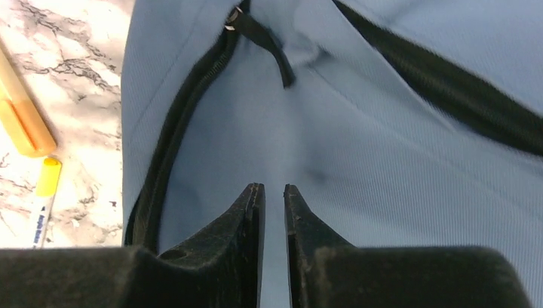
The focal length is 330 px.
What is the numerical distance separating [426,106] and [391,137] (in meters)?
0.027

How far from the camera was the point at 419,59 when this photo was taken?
0.111 metres

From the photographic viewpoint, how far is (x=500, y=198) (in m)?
0.146

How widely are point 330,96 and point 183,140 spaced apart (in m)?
0.086

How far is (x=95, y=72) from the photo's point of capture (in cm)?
23.0

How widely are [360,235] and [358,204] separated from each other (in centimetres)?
1.8

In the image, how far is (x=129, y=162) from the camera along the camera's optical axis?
159 millimetres

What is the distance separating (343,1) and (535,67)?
6.9 cm

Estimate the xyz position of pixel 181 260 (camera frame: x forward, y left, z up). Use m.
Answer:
(0.070, 0.019, -0.023)

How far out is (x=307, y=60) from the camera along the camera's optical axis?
0.149m

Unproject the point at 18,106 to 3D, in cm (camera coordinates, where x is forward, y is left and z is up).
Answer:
(23.9, 18.1, 3.4)

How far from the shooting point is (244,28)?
0.551 ft

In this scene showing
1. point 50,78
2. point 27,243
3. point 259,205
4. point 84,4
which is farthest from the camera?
point 27,243

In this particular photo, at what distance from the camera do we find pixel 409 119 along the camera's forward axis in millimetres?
141

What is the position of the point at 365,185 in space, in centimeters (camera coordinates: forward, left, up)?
(16.6, -4.8, -1.6)

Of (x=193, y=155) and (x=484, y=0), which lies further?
(x=193, y=155)

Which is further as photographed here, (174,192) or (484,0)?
(174,192)

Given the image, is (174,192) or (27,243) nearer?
(174,192)

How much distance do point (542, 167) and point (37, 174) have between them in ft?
1.100

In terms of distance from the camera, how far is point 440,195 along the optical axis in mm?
155

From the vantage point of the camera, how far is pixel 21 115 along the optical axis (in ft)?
0.785

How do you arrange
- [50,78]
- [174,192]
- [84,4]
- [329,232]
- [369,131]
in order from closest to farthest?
[329,232] → [369,131] → [174,192] → [84,4] → [50,78]

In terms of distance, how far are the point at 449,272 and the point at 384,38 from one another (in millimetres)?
98
